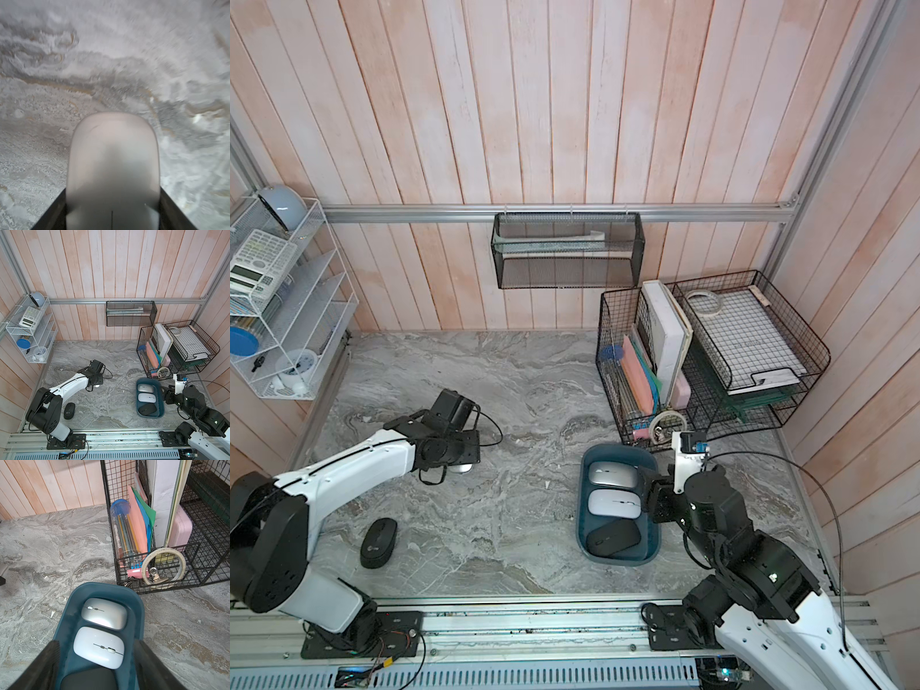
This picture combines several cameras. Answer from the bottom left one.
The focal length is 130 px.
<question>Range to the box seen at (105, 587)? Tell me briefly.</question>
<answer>Approximately 29.2 cm.</answer>
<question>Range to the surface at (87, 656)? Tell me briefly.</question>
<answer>Approximately 25.9 cm.</answer>
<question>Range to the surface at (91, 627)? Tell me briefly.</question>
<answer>Approximately 30.6 cm.</answer>
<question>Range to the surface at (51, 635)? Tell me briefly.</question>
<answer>Approximately 31.0 cm.</answer>
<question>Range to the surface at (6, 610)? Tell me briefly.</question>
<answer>Approximately 36.1 cm.</answer>
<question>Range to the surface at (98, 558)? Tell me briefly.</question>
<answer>Approximately 41.9 cm.</answer>
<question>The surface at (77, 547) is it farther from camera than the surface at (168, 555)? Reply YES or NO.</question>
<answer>YES</answer>
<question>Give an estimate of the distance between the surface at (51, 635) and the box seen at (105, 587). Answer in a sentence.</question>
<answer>They're about 18.5 cm apart.</answer>
